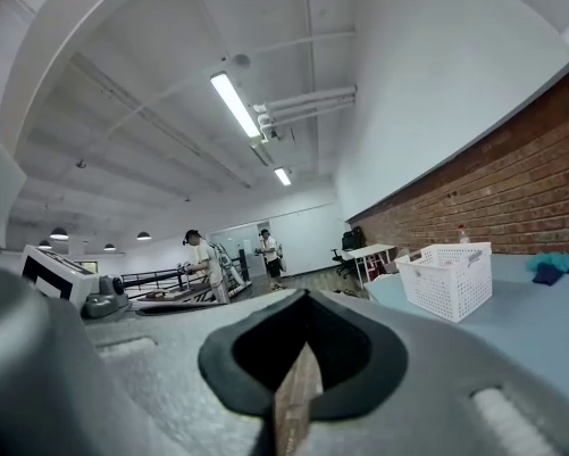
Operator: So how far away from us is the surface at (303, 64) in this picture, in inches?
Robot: 62.9 in
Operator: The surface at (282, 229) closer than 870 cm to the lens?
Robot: yep
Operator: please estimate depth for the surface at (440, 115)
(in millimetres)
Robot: 638 mm
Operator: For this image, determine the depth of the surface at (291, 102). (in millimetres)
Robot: 1746 mm
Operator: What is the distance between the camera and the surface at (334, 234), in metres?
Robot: 5.045 m
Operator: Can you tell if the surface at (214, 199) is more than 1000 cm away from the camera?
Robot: nope
